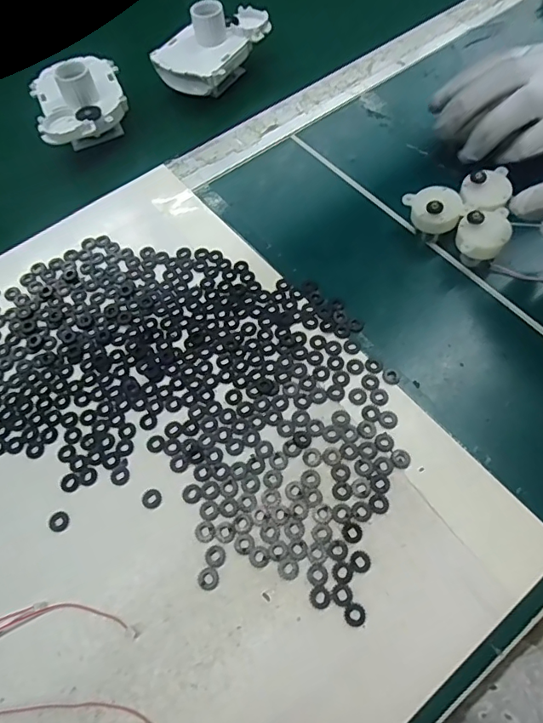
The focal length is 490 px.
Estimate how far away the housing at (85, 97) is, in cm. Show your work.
Edge pixels: (37, 123), (126, 97)
True size ≈ 7.7 cm
Size in the image = √((126 - 37)² + (123 - 97)²) = 93 px
Distance from the camera = focal length × true size / size in the image = 490 × 7.7 / 93 = 40.6 cm
